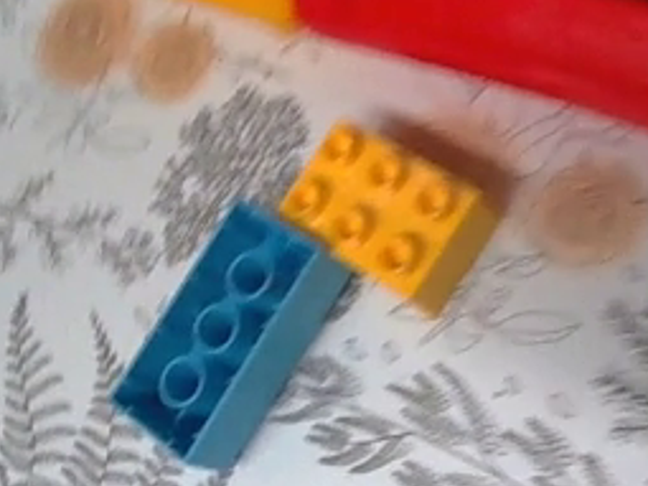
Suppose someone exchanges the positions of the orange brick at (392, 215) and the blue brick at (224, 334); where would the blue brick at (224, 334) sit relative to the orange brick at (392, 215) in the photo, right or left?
right
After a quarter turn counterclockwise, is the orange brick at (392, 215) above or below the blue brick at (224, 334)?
above
